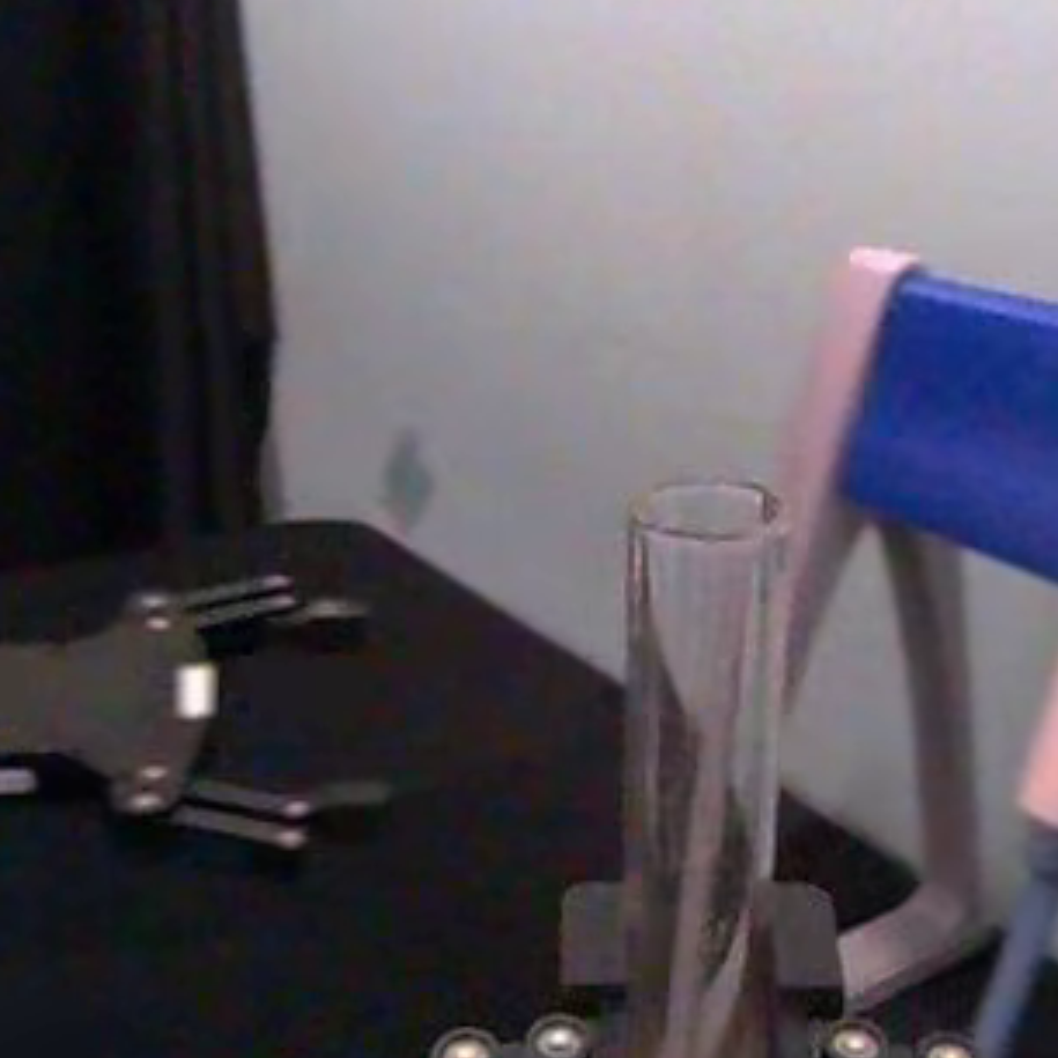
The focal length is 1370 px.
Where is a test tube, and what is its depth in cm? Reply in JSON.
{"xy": [716, 893], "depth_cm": 13.7}
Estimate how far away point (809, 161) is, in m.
0.558
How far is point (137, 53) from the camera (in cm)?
94.0
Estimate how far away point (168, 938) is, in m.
0.511
